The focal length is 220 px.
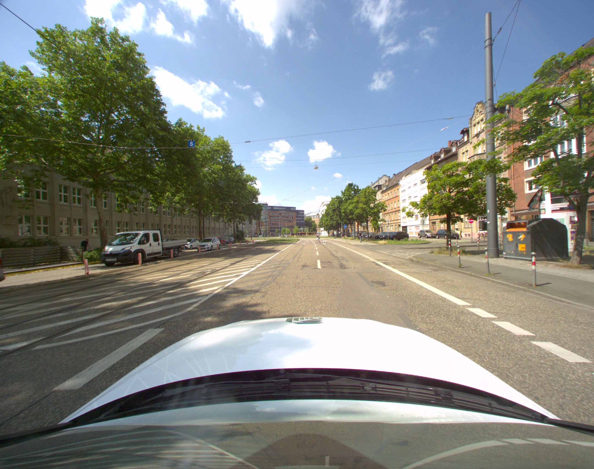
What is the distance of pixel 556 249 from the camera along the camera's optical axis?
9290 millimetres

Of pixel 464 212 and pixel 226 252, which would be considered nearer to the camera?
pixel 464 212

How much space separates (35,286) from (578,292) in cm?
1608

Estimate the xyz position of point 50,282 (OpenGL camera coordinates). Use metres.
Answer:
(-9.36, -1.81, -8.28)

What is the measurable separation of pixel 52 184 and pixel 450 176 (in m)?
36.4

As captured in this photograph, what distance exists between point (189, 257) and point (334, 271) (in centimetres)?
1322

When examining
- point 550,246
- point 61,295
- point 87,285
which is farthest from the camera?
point 550,246

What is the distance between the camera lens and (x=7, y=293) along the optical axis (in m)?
6.85

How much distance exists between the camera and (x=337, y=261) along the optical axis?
1244 centimetres

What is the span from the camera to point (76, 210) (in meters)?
25.5

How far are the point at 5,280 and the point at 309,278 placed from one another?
1078 cm

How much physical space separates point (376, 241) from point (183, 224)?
38987 mm

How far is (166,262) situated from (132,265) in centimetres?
183

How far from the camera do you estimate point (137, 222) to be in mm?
34454

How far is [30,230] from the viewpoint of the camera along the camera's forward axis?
2321cm

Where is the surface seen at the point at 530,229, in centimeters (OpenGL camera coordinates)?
(957, 15, -927)

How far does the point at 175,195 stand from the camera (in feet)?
84.5

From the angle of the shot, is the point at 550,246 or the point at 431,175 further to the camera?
the point at 431,175

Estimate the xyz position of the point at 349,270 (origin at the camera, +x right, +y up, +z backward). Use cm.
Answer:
(211, -158, -963)

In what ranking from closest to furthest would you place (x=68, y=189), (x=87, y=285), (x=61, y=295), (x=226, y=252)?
(x=61, y=295)
(x=87, y=285)
(x=226, y=252)
(x=68, y=189)

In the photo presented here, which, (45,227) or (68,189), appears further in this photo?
(68,189)

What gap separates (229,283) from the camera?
7141 millimetres

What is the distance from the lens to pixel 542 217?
11.5 m
